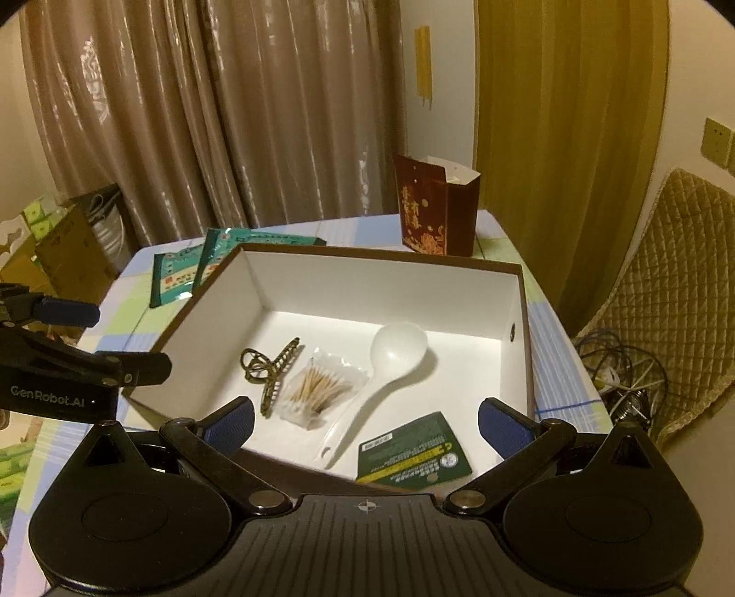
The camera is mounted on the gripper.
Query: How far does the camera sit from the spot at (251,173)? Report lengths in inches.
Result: 52.8 in.
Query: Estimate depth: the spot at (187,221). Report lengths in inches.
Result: 56.4 in.
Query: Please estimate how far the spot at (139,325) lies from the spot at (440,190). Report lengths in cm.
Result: 51.9 cm.
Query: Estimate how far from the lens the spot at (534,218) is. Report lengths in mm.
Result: 680 mm.
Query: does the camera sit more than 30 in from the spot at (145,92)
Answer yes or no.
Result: Yes.
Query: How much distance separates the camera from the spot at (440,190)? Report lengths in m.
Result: 0.434 m.
